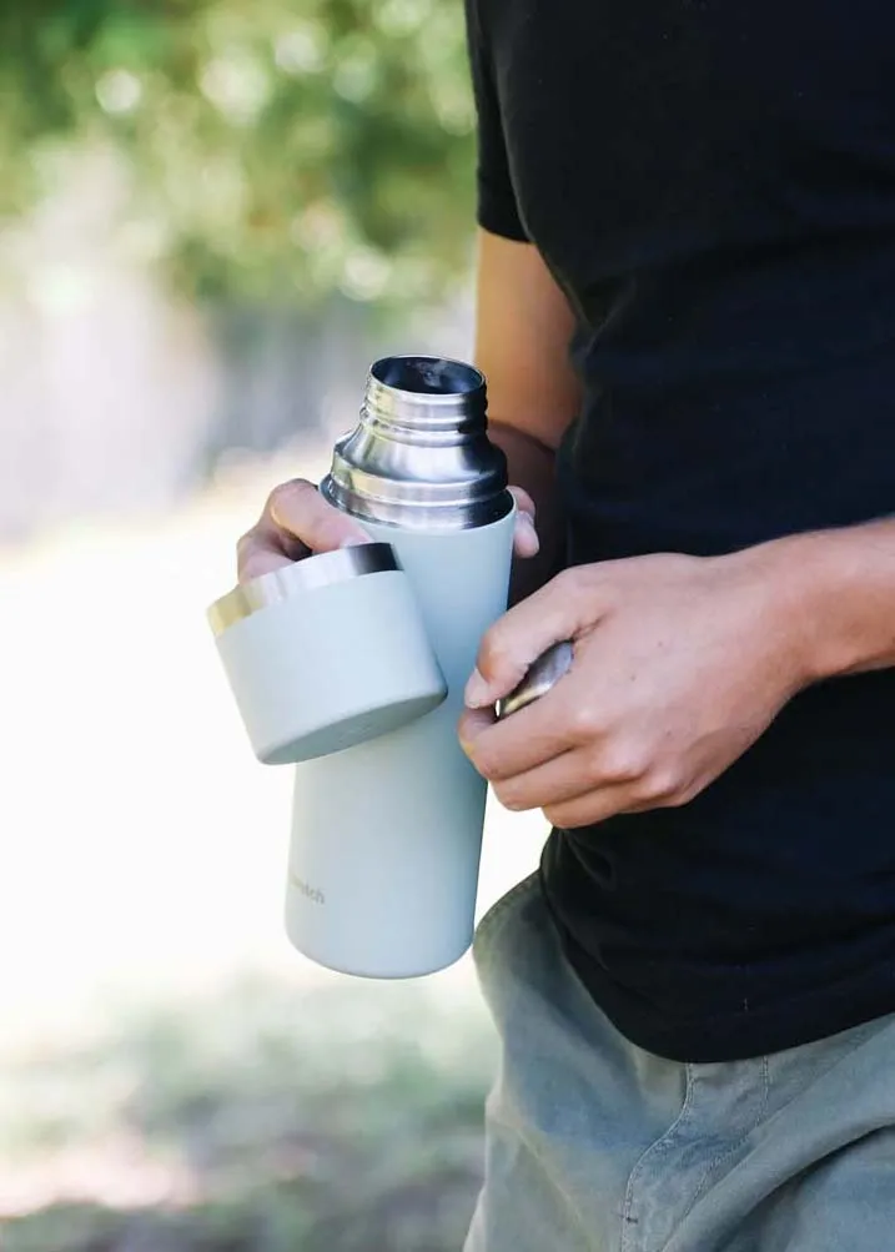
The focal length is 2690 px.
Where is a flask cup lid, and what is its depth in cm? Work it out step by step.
Location: (326, 654)
Endpoints: (234, 689), (421, 618)
Apparent span = √((421 − 234)² + (689 − 618)²) = 200 px
True span ≈ 7.2 cm
Depth = focal length × true span / apparent span = 2690 × 7.2 / 200 = 96.8 cm
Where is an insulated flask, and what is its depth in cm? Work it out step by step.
Location: (421, 768)
Endpoints: (376, 973), (446, 362)
Apparent span = √((446 − 376)² + (973 − 362)²) = 615 px
True span ≈ 23.6 cm
Depth = focal length × true span / apparent span = 2690 × 23.6 / 615 = 103.2 cm
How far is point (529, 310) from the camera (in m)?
1.222
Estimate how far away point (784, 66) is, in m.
0.996
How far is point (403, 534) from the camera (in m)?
1.000
